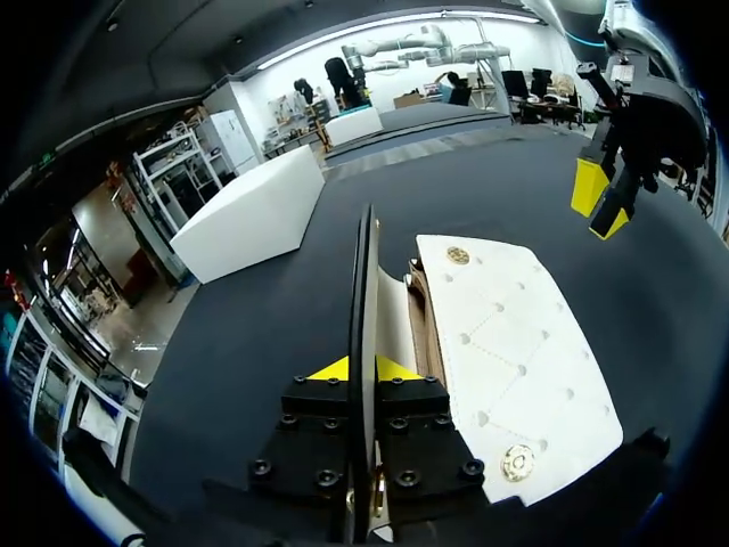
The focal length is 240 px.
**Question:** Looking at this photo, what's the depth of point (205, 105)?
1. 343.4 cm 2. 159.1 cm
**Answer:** 1

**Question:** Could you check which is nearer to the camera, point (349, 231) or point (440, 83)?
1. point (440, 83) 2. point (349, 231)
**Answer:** 2

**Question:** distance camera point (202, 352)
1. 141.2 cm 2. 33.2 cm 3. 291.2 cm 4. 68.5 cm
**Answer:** 2

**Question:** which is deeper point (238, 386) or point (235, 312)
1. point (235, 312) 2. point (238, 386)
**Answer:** 1

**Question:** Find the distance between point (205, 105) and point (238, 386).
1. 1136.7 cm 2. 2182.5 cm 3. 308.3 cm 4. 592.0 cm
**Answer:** 4

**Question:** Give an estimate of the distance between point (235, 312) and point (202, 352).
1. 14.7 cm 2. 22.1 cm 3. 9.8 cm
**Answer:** 3

